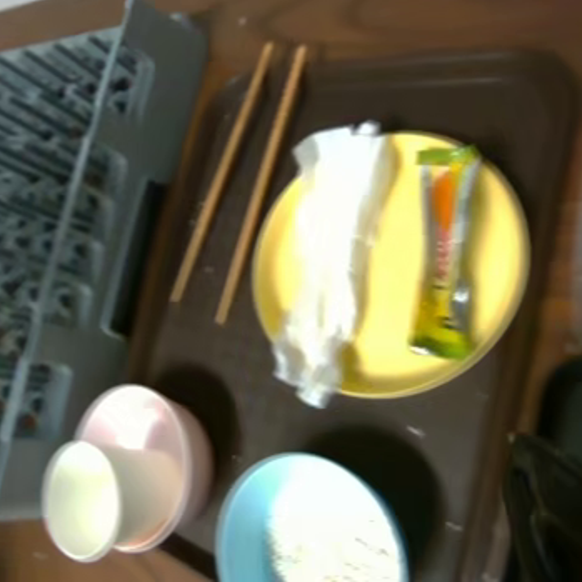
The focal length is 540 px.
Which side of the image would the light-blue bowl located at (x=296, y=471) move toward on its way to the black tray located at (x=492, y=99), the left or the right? right
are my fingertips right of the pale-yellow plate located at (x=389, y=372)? no
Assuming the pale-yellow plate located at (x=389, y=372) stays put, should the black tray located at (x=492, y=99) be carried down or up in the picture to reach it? down
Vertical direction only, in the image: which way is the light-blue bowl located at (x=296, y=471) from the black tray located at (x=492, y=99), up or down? down
